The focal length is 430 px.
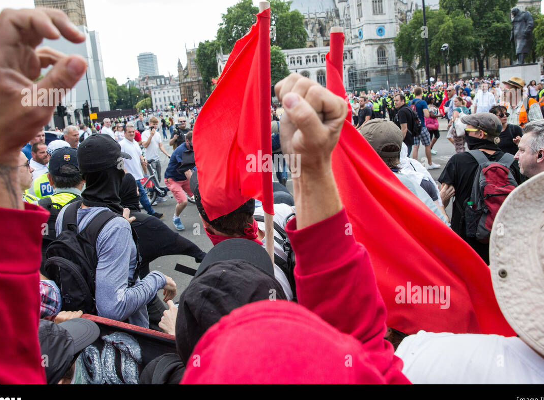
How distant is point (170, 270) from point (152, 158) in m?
5.50

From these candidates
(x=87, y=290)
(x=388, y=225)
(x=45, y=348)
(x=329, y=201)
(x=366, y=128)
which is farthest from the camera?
(x=366, y=128)

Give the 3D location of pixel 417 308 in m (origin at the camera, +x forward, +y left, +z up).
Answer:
(1.89, -0.63, -0.47)

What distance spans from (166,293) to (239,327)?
2.34m

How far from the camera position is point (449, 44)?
167ft

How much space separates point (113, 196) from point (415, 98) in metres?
11.2

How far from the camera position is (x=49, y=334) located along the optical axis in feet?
5.54

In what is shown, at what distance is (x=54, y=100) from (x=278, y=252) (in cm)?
151

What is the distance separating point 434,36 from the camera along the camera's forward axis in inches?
2119

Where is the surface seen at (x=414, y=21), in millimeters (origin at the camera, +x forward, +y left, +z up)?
(65106, -21744, 27319)

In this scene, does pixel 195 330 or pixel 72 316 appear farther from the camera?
pixel 72 316

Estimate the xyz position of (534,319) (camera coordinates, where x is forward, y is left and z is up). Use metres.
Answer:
(1.08, -0.65, -0.30)

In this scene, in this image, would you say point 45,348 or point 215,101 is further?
point 215,101

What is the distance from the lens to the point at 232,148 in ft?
8.45

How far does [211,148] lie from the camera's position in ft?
8.82

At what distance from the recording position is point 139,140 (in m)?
15.2

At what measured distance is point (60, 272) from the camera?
89.7 inches

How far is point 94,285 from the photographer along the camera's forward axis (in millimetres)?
2375

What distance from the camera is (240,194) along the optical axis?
2.40 metres

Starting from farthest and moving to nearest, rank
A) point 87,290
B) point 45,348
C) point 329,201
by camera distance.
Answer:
point 87,290 → point 45,348 → point 329,201

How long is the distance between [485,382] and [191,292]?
0.79 meters

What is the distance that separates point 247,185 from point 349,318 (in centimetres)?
136

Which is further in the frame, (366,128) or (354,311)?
(366,128)
